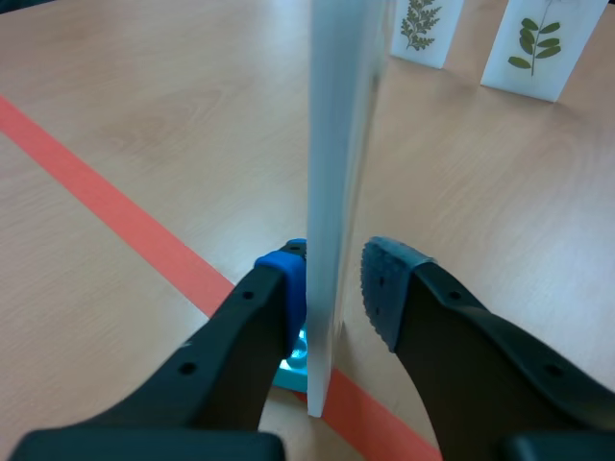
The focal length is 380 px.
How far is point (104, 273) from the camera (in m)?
0.187
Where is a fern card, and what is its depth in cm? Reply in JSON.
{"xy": [426, 23], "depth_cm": 31.8}
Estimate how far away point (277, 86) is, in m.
0.307
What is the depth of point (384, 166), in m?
0.246
